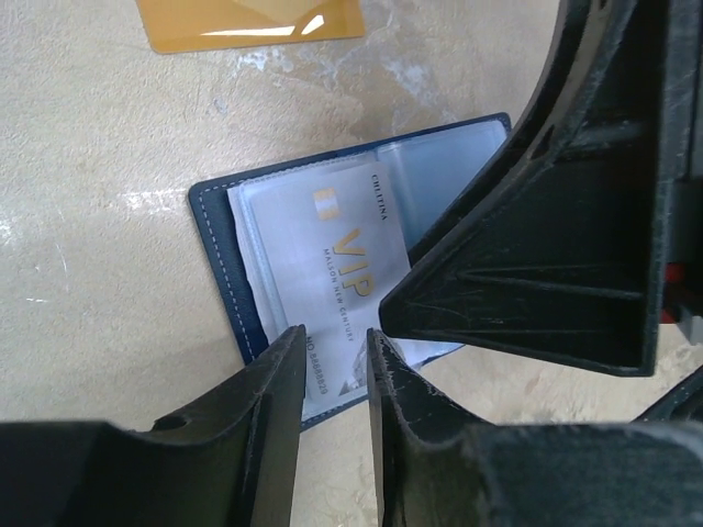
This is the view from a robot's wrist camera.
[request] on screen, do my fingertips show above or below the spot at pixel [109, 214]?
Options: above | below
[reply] below
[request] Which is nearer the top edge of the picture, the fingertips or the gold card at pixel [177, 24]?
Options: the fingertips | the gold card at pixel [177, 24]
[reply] the gold card at pixel [177, 24]
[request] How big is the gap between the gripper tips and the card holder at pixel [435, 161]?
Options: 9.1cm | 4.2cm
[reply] 9.1cm
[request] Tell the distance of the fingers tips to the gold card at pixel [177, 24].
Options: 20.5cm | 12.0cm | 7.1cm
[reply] 12.0cm
